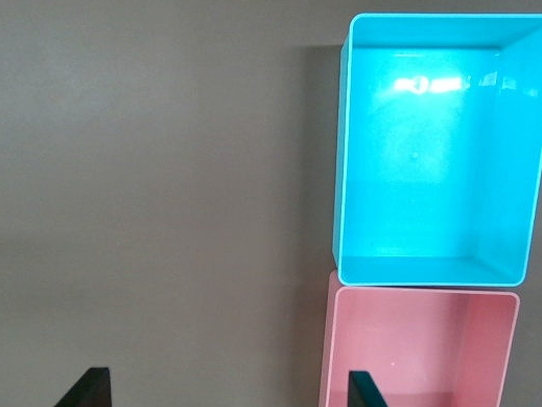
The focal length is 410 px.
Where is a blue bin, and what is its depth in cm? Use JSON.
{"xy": [448, 93], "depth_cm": 56.3}
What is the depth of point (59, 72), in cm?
55.9
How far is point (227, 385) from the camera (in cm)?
66.4
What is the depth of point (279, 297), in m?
0.630
